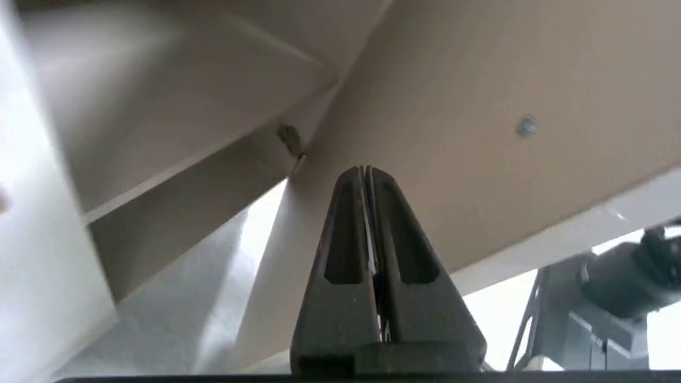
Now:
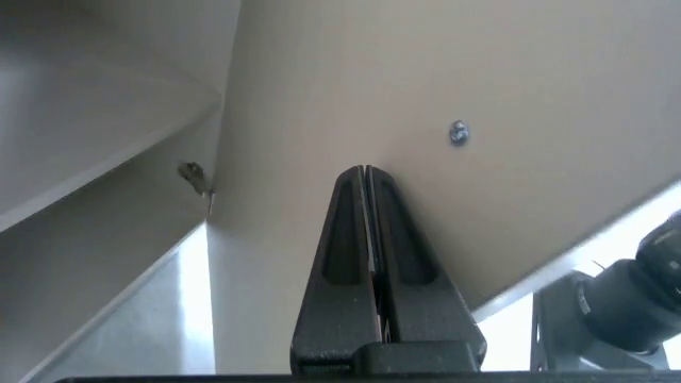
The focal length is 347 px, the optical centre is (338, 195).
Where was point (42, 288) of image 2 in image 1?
[157, 216]
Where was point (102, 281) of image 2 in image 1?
[202, 219]
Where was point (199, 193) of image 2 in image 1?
[291, 153]
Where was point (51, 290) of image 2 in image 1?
[164, 219]
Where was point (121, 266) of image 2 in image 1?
[218, 210]
